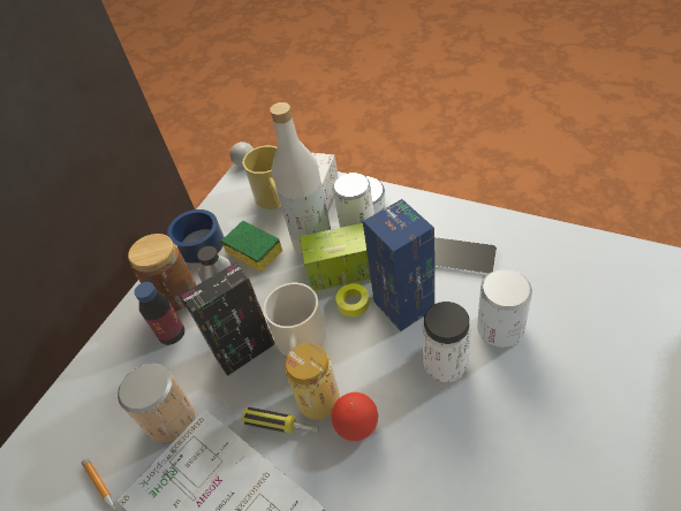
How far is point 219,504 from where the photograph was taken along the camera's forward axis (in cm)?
79.0

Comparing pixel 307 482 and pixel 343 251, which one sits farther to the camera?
pixel 343 251

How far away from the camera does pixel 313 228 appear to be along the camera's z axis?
3.335 feet

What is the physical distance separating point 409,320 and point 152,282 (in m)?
0.418

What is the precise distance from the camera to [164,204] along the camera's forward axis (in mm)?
1475

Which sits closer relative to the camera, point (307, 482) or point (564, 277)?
point (307, 482)

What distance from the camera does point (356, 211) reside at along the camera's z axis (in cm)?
100.7

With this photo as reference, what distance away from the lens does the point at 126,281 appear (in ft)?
4.672

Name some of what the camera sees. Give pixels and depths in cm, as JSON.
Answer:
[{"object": "jar", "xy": [311, 380], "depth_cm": 77.7}, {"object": "can", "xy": [156, 402], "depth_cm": 79.7}]

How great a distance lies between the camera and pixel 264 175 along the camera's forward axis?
3.593ft

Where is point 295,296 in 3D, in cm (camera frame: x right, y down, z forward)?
(-7.2, 6.5, 94.6)

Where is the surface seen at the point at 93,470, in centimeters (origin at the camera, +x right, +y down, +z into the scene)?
(-34.8, 30.3, 85.5)

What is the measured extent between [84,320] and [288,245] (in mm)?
554

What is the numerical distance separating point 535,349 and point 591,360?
83 mm

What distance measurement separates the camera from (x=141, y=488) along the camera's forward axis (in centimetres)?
81.9

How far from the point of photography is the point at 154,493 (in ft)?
2.664

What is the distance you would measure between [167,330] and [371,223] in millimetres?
385

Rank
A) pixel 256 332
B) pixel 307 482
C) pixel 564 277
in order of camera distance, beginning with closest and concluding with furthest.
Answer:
pixel 307 482, pixel 256 332, pixel 564 277
